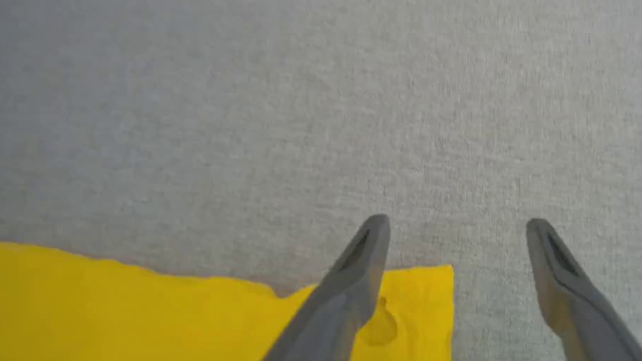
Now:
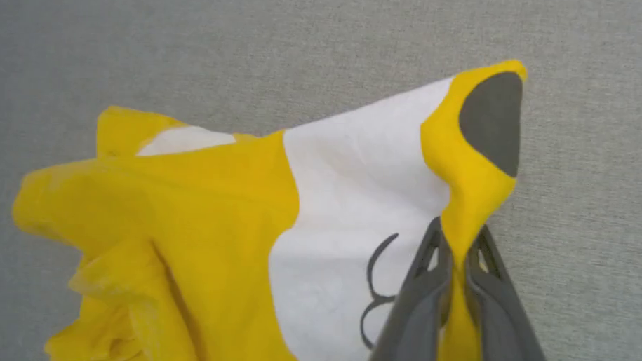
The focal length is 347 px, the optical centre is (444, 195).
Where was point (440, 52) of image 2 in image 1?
[195, 240]
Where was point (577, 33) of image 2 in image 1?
[391, 209]
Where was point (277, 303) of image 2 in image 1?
out of view
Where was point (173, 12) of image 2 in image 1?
out of view
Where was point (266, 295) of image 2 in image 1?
out of view
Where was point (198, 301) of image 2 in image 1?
out of view
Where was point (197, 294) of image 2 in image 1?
out of view
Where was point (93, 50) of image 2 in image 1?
out of view
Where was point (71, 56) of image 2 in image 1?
out of view
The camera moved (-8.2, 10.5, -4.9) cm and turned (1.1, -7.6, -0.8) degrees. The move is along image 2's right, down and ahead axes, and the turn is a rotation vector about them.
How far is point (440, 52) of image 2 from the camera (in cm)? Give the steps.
Same point in image 1: (195, 240)
Lens distortion: small
Corrected for the turn = (195, 240) rotated by (-1.1, 7.6, 0.8) degrees = (258, 240)
Shift in y = 240 - 52 = 188 px
Pixels from centre = 240 - 195 = 45 px
Depth = (focal length · move down - pixels from centre · move ahead) / shift = (347 · 10.5 - 45 · (-4.9)) / 188 = (3643.5 - (-220.5)) / 188 = 3864 / 188 = 20.6 cm
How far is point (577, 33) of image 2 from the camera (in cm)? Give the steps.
Same point in image 1: (391, 209)
Lens distortion: small
Corrected for the turn = (391, 209) rotated by (-1.1, 7.6, 0.8) degrees = (437, 215)
Shift in y = 215 - 33 = 182 px
Pixels from centre = 215 - 195 = 20 px
Depth = (focal length · move down - pixels from centre · move ahead) / shift = (347 · 10.5 - 20 · (-4.9)) / 182 = (3643.5 - (-98)) / 182 = 3741.5 / 182 = 20.6 cm
